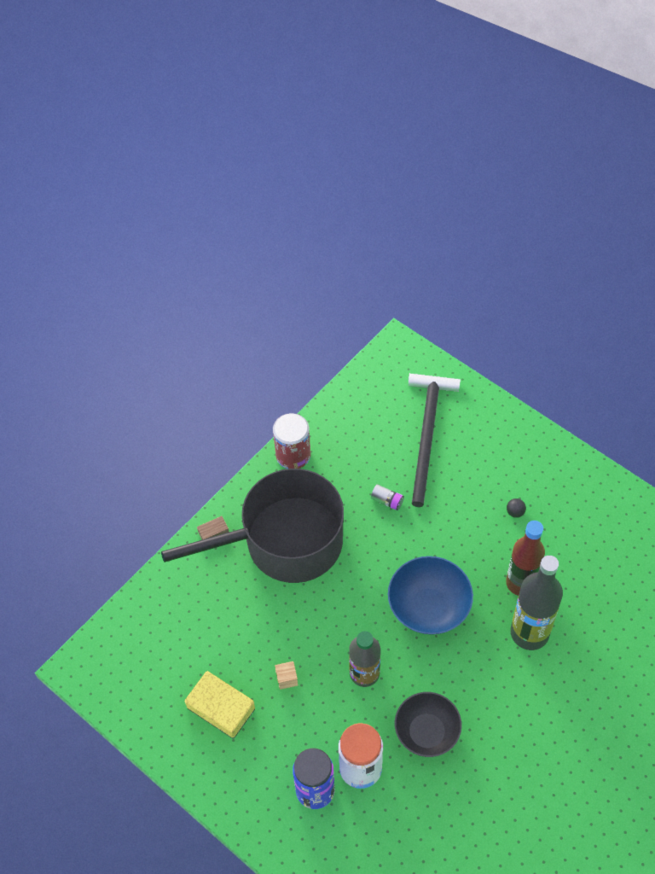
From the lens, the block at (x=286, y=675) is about 236 centimetres away.
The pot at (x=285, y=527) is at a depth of 256 centimetres.
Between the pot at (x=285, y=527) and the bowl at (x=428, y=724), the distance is 50 centimetres.
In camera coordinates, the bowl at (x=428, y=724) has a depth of 234 centimetres.
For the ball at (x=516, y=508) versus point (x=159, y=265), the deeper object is point (x=159, y=265).
